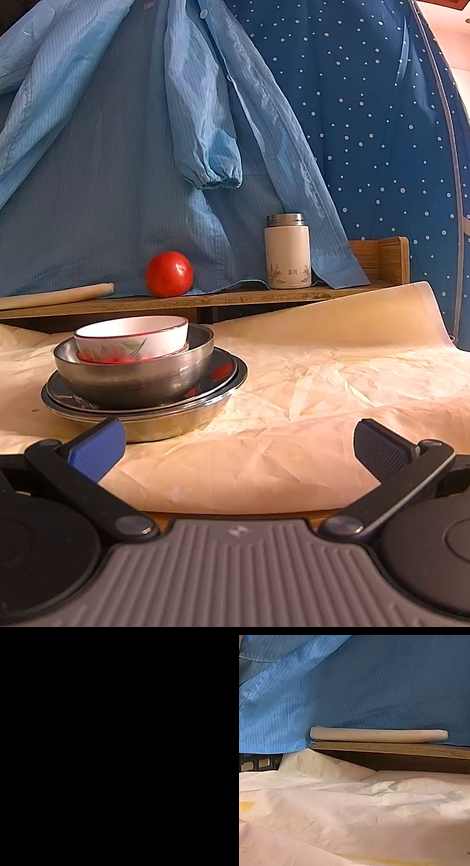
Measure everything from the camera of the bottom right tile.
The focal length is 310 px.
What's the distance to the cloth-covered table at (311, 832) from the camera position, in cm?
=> 27.6 cm.
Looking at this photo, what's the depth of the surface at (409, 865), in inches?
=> Looks like 8.8 in.
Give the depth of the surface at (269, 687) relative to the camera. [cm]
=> Approximately 43.2 cm.
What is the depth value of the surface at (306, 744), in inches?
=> 21.2 in.
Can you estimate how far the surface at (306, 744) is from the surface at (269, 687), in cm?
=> approx 13.7 cm
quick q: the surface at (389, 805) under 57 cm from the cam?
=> Yep
